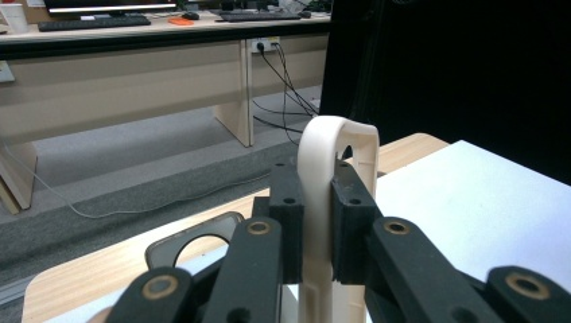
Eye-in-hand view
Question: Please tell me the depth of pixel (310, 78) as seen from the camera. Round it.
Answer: 1.88 m.

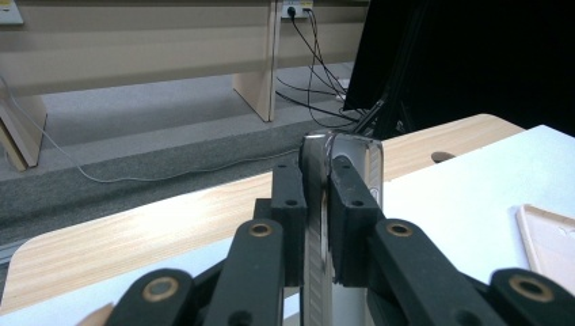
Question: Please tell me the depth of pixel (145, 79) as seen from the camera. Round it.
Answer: 1.38 m.

